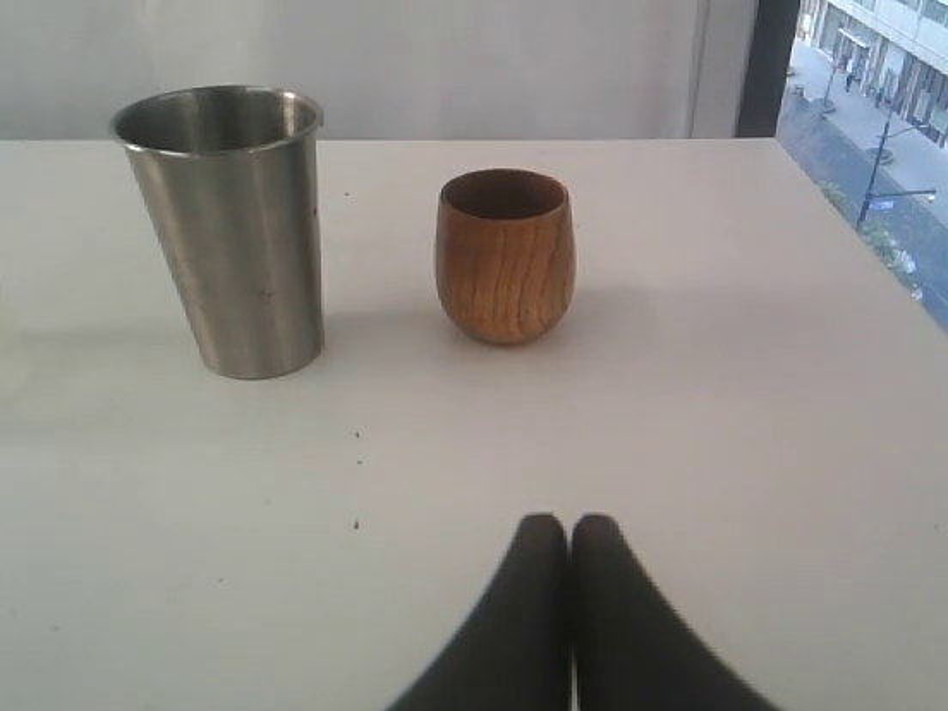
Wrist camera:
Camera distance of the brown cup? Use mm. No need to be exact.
408 mm
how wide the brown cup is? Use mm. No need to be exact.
72 mm
